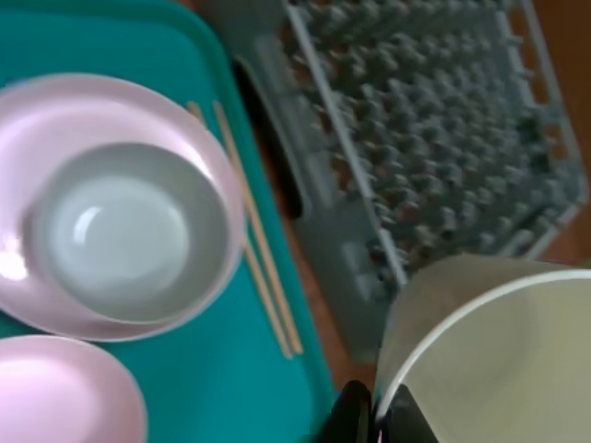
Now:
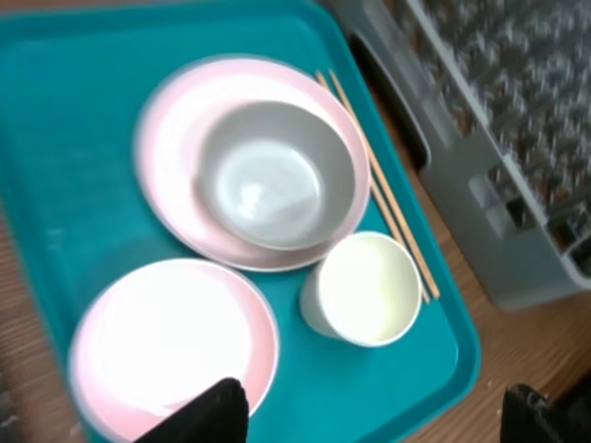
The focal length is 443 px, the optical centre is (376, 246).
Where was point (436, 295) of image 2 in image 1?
[298, 352]
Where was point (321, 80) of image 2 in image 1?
[197, 112]
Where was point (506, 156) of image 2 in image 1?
[382, 231]
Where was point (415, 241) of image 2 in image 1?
[283, 296]
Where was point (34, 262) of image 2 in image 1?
out of view
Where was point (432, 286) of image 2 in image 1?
[295, 342]
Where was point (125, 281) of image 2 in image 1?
out of view
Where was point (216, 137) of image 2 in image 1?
[63, 184]
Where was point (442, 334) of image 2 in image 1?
[301, 391]
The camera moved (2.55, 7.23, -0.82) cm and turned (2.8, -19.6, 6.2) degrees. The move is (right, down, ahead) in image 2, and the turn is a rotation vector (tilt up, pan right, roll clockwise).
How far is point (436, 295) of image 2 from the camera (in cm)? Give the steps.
Same point in image 1: (298, 352)
Lens distortion: small
Corrected for the turn = (298, 352) rotated by (-2.8, 19.6, -6.2) degrees = (464, 375)
Parallax in y = 375 - 295 = 80 px
Pixels from centre = 375 - 246 = 129 px
Depth = (focal length * move down - pixels from centre * move ahead) / parallax = (443 * 7.23 - 129 * (-0.82)) / 80 = (3202.89 - (-105.78)) / 80 = 3308.67 / 80 = 41.4 cm
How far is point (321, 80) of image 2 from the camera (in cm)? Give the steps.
Same point in image 1: (197, 112)
Lens distortion: small
Corrected for the turn = (197, 112) rotated by (-2.8, 19.6, -6.2) degrees = (347, 155)
Parallax in y = 155 - 80 = 75 px
Pixels from centre = 155 - 246 = -91 px
Depth = (focal length * move down - pixels from centre * move ahead) / parallax = (443 * 7.23 - (-91) * (-0.82)) / 75 = (3202.89 - 74.62) / 75 = 3128.27 / 75 = 41.7 cm
